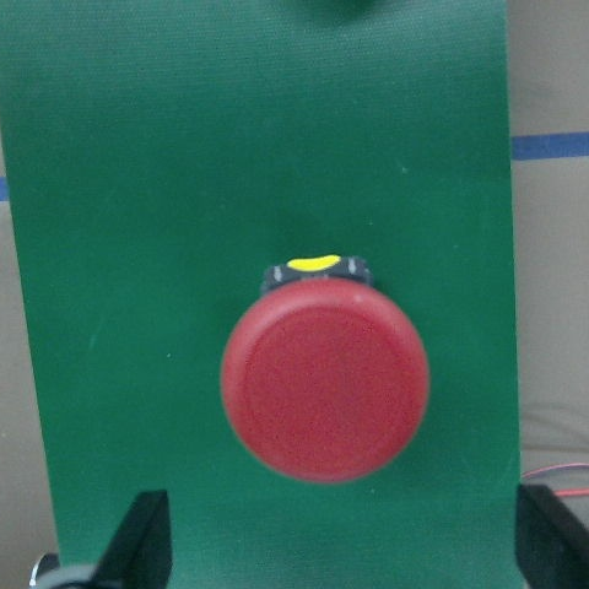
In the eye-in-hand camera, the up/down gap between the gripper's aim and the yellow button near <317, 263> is 3 in up.
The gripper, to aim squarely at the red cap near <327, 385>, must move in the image up.
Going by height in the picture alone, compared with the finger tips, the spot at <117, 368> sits higher.
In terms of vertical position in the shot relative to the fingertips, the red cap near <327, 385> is further up.
